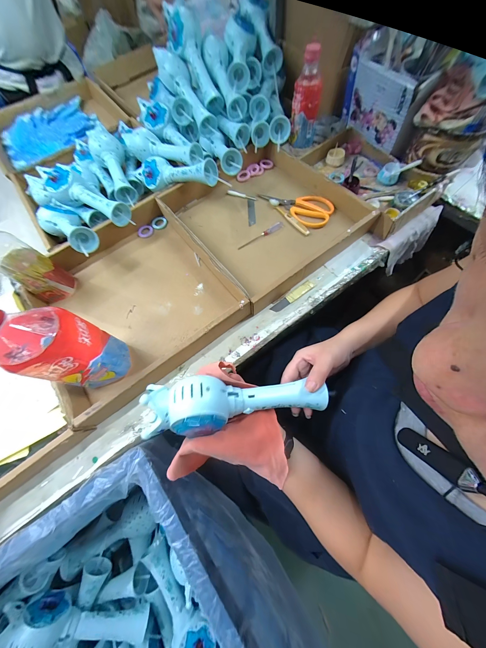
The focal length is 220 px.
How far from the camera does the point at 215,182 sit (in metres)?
0.488

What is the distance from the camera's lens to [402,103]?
1.520ft

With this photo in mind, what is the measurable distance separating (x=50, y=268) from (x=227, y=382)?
0.438 metres

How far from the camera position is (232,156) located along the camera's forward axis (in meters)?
0.496

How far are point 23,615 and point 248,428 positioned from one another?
1.663 ft

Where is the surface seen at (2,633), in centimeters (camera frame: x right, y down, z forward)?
(-37.4, 48.1, 34.0)

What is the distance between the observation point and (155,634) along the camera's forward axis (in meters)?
0.424

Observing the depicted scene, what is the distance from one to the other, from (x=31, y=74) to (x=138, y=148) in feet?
2.437

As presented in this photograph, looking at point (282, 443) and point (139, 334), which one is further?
point (139, 334)

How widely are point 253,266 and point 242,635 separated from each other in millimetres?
564

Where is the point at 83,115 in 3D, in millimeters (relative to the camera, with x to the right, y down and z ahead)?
(-517, -677, 710)

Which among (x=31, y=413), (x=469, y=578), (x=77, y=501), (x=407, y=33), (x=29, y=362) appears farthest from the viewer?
(x=407, y=33)

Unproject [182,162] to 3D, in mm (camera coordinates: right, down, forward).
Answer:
(-146, -386, 522)

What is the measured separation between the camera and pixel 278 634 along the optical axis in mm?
373

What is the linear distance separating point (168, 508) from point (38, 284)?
1.538 feet

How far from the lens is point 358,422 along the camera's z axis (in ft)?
0.858

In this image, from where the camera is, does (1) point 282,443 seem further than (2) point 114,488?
No

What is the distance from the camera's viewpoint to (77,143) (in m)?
0.587

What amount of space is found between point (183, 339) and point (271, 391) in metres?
0.210

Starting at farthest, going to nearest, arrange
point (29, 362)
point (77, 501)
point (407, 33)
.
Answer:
point (407, 33)
point (77, 501)
point (29, 362)

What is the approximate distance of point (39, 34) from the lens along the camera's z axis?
760 mm

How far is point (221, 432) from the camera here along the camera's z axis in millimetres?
272
